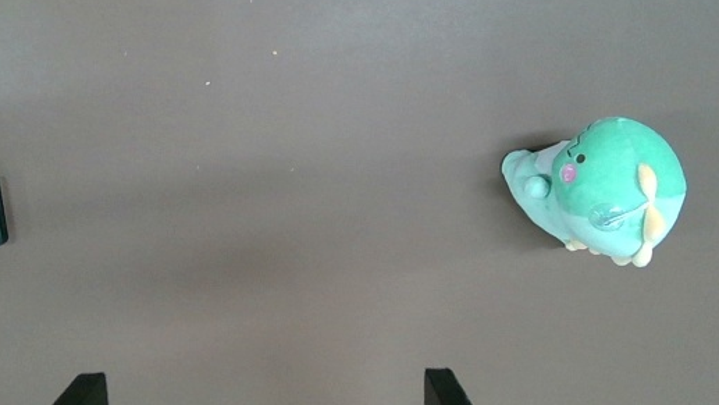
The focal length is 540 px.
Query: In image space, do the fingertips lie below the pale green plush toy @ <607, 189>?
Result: Yep.
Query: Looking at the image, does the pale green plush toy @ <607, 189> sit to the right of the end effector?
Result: Yep.
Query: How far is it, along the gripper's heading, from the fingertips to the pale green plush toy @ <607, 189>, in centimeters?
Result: 28.8 cm.
